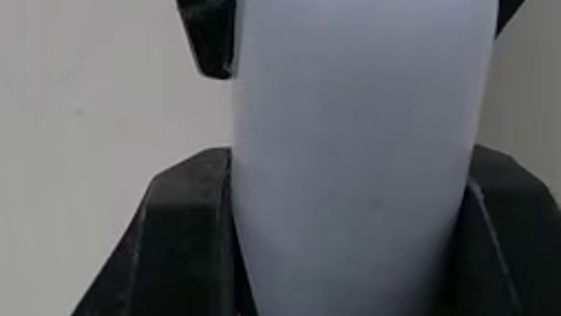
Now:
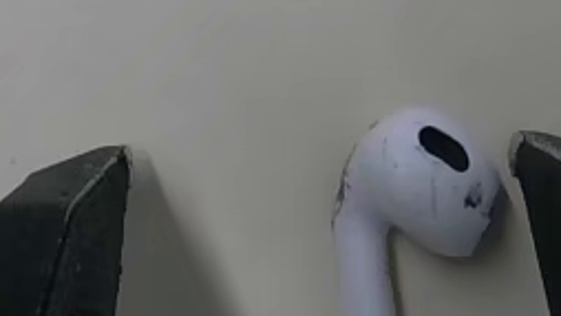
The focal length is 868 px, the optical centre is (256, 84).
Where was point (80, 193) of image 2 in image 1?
on the gripper
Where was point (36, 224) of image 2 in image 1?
on the gripper
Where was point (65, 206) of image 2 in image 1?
on the gripper
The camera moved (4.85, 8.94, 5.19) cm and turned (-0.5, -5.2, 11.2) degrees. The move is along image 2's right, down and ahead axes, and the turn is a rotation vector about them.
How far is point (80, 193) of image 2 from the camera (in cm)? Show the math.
Match in image 1: it moves with the camera, so can't triangulate
Depth ≈ 8.6 cm
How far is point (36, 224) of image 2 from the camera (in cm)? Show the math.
Match in image 1: it moves with the camera, so can't triangulate
Depth ≈ 7.5 cm
